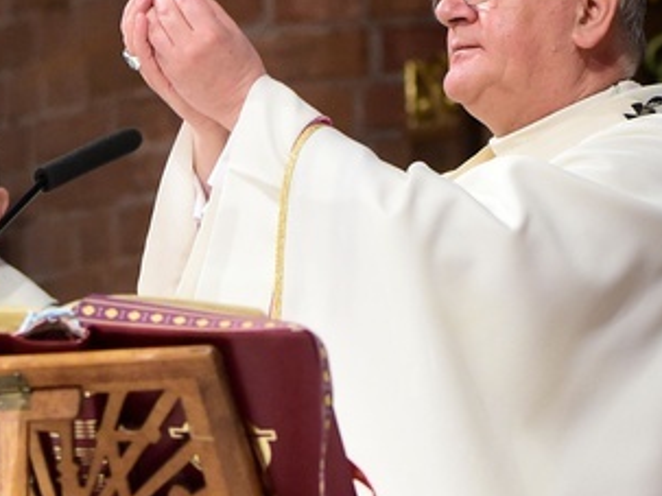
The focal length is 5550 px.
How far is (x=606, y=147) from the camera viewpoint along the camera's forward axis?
735 centimetres

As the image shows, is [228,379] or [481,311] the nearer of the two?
[228,379]

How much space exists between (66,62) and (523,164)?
573 cm

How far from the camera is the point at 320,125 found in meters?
6.81

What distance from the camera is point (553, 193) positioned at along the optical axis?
270 inches

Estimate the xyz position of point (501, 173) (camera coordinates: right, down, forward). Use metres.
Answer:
(0.21, -0.09, 6.93)

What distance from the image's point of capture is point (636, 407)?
691cm

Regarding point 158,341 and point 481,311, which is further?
point 481,311

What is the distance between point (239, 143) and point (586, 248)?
0.45m

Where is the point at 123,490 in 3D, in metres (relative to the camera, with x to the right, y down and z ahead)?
(-0.16, 0.19, 4.40)

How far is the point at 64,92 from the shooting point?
41.3ft

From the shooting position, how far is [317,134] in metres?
6.78

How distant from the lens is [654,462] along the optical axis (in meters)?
6.85

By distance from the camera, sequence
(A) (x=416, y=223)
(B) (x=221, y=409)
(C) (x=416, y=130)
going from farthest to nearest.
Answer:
(C) (x=416, y=130), (A) (x=416, y=223), (B) (x=221, y=409)

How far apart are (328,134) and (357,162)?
80 millimetres

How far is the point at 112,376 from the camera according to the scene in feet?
14.1

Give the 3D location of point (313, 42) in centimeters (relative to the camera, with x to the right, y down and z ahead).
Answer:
(-4, -45, 1213)

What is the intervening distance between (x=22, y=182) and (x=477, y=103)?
517cm

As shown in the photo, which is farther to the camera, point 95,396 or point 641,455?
point 641,455

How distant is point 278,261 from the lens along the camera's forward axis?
6762 millimetres

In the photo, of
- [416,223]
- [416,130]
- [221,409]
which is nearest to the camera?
[221,409]

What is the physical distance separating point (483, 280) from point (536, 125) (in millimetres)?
1026

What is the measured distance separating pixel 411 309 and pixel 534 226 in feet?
0.77
